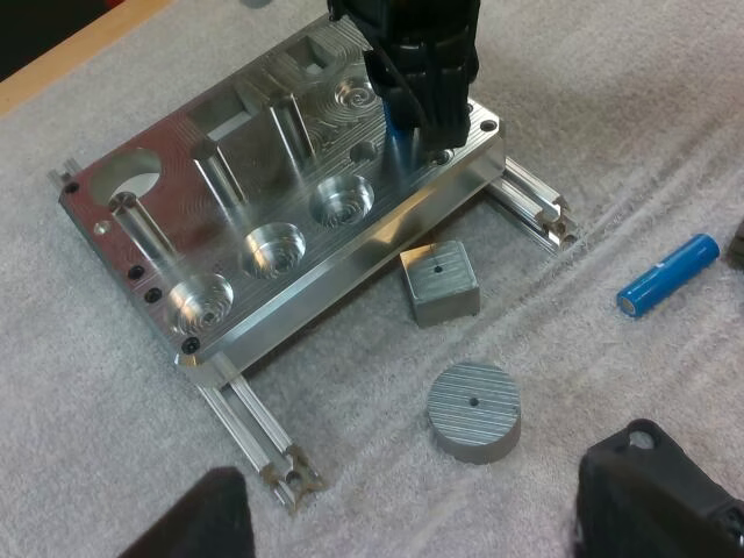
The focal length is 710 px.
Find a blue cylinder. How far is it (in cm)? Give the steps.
Pixel: (691, 258)
Endpoints: (621, 310), (714, 242)
Apparent size = √((714 − 621)² + (310 − 242)²) = 115 px
Real size ≈ 6.8 cm
Depth = focal length × real size / apparent size = 710 × 6.8 / 115 = 42.0 cm
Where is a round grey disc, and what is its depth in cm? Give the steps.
Pixel: (473, 406)
Endpoints: (474, 364), (474, 463)
Apparent size = 463 − 364 = 99 px
Real size ≈ 5.3 cm
Depth = focal length × real size / apparent size = 710 × 5.3 / 99 = 38.0 cm
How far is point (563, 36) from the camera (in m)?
0.556
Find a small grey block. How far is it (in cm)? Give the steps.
Pixel: (440, 278)
Endpoints: (432, 244), (451, 318)
Apparent size = √((451 − 432)² + (318 − 244)²) = 76 px
Real size ≈ 4.7 cm
Depth = focal length × real size / apparent size = 710 × 4.7 / 76 = 43.9 cm
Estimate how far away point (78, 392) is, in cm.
45.9
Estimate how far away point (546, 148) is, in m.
0.501
